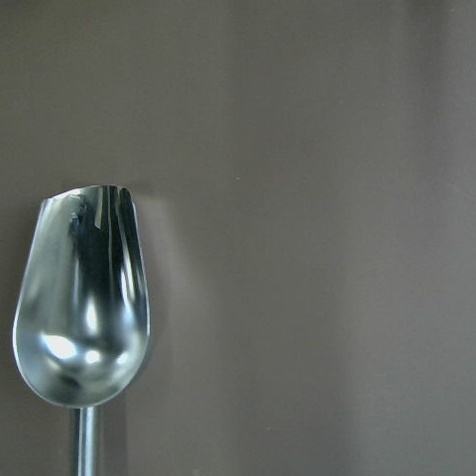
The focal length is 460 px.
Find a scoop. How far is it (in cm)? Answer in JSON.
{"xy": [82, 312], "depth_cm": 32.1}
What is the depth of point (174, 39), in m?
0.317
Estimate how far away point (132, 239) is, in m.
0.327
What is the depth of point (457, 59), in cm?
29.2
